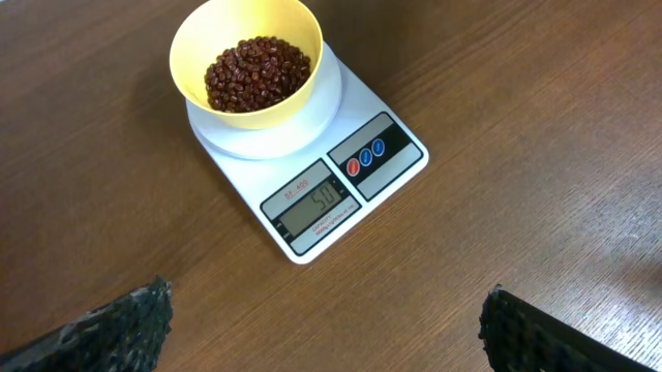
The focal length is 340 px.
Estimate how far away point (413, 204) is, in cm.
30.0
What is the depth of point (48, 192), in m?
0.319
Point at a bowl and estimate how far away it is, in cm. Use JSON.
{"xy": [229, 21], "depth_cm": 29.0}
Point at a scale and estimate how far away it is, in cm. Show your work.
Pixel: (313, 169)
Opposite edges: (237, 191), (367, 85)
Apparent size = sqrt((367 - 237)^2 + (191 - 85)^2) = 168 px
Real size: about 15.2 cm
Distance = focal length * real size / apparent size = 340 * 15.2 / 168 = 30.8 cm
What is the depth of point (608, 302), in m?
0.267
